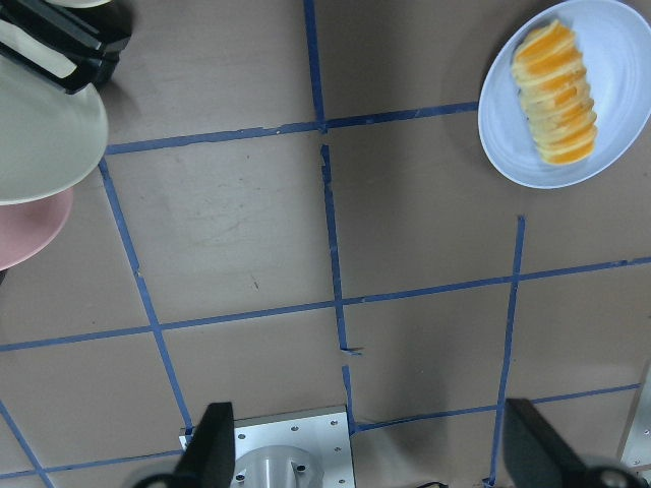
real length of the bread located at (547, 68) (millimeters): 146
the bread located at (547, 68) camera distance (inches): 18
